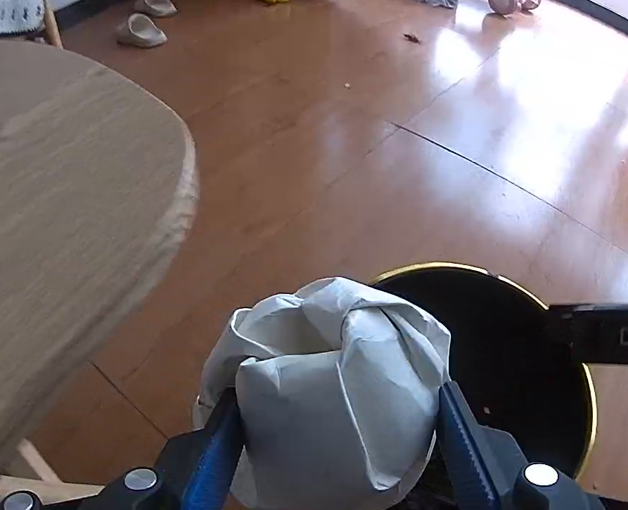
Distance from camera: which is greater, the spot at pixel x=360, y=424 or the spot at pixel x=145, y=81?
the spot at pixel x=145, y=81
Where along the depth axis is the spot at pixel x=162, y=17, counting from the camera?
approximately 145.8 cm
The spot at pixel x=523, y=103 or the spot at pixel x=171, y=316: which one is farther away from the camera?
the spot at pixel x=523, y=103
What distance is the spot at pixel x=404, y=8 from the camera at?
approximately 158.4 cm
